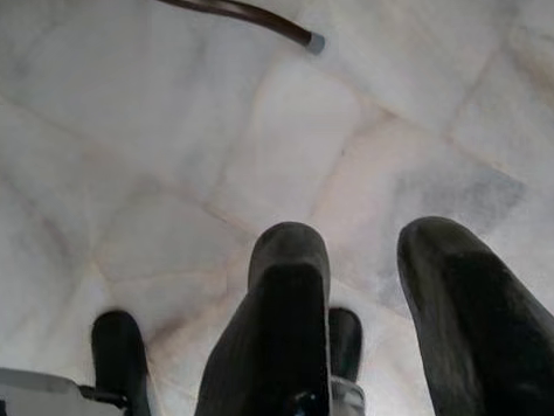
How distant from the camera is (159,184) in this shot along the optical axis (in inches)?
27.35

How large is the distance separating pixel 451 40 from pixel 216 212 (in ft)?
1.397

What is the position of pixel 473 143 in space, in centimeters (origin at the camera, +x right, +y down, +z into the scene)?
(28.3, -9.3, 66.6)

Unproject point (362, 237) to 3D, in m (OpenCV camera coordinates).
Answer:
(0.122, 0.043, 0.662)

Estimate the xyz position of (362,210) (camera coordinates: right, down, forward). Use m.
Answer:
(0.122, 0.005, 0.666)

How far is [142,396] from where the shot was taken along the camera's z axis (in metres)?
0.648

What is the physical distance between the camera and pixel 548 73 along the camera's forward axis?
2.199 feet

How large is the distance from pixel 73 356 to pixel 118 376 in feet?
0.295

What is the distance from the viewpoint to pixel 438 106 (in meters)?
0.676

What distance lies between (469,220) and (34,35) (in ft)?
2.326

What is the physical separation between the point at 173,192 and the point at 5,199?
25.1 centimetres

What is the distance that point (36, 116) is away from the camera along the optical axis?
0.724 meters

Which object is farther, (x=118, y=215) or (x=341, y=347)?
(x=118, y=215)

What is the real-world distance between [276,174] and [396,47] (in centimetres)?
25.8

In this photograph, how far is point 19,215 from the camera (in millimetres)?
707

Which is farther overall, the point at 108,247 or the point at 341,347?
the point at 108,247

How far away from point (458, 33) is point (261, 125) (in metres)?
0.321

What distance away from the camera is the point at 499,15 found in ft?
2.252

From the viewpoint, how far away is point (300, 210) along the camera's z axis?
2.210 feet

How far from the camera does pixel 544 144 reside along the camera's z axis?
25.93 inches
